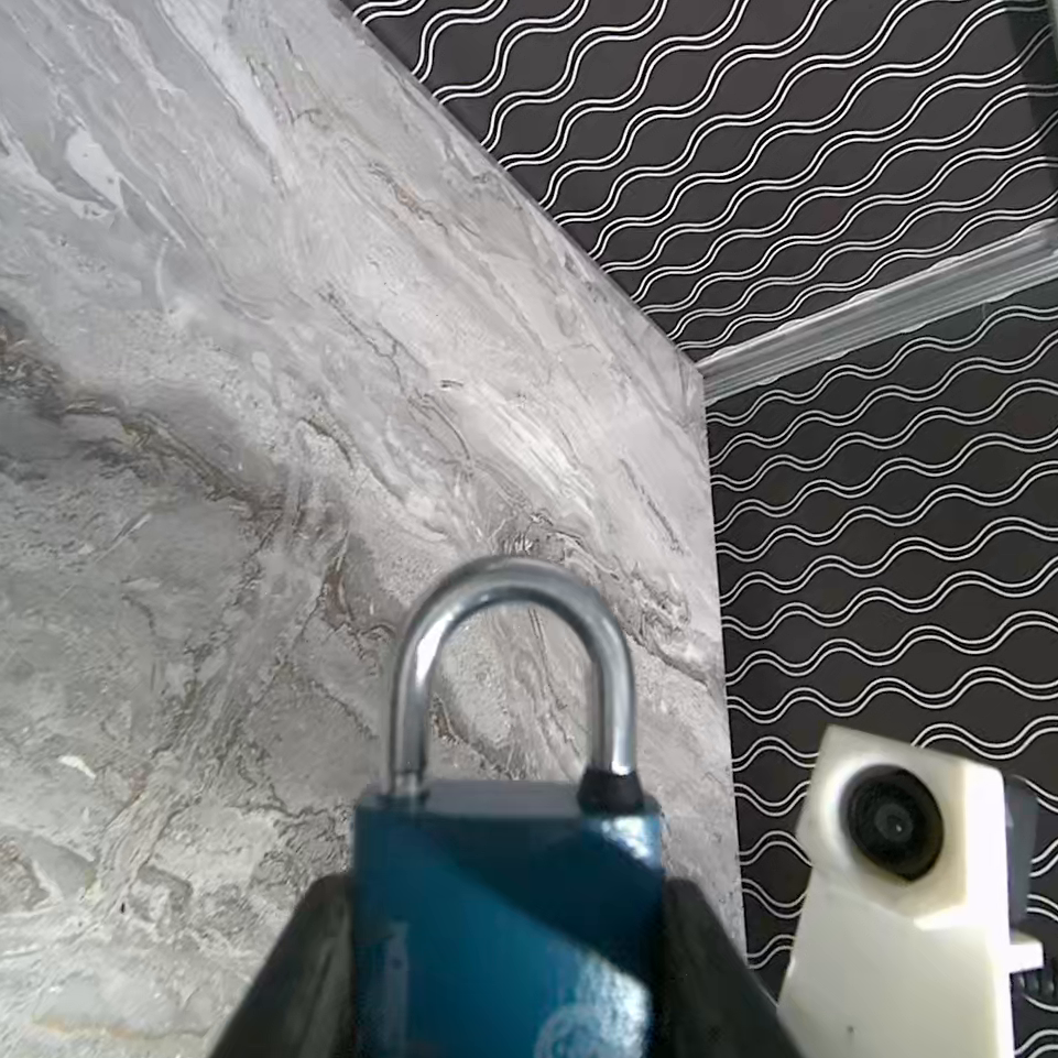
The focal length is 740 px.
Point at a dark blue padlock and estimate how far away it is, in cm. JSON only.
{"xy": [503, 874], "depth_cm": 8.4}
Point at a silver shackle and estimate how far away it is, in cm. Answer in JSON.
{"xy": [503, 580], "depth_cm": 9.5}
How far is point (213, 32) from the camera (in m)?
0.413
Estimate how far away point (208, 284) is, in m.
0.374
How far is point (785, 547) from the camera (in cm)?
79.9
